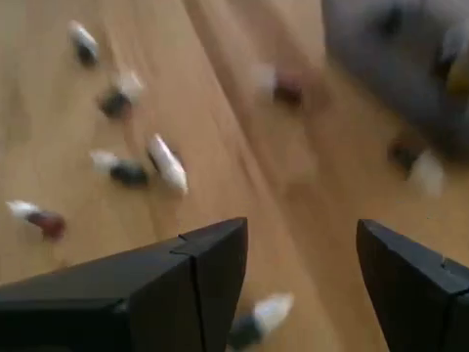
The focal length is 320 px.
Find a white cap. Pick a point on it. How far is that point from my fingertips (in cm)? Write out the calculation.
Where the fingertips would meet: at (307, 229), depth ~ 10.9 cm
White cap: at (272, 309), depth ~ 21.8 cm
Ahead = object depth - fingertip depth = 21.8 - 10.9 = 10.9 cm
Right of the fingertips ~ -1.4 cm
Down from the fingertips ~ 7.4 cm
Total distance = sqrt(ahead**2 + right**2 + down**2) = sqrt(10.9**2 + (-1.4)**2 + 7.4**2) = 13.2 cm
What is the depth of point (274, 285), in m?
0.227
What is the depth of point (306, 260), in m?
0.231
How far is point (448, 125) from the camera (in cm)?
26.1
